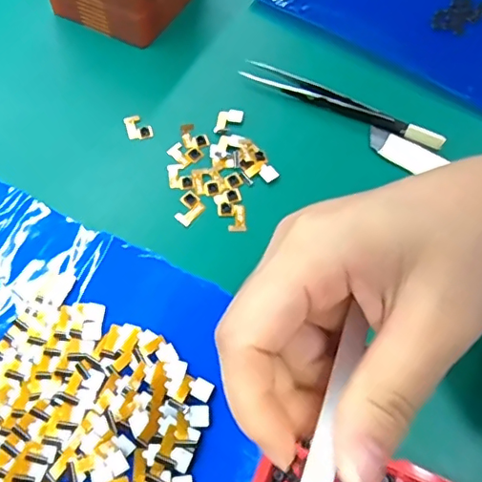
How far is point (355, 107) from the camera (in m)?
0.32
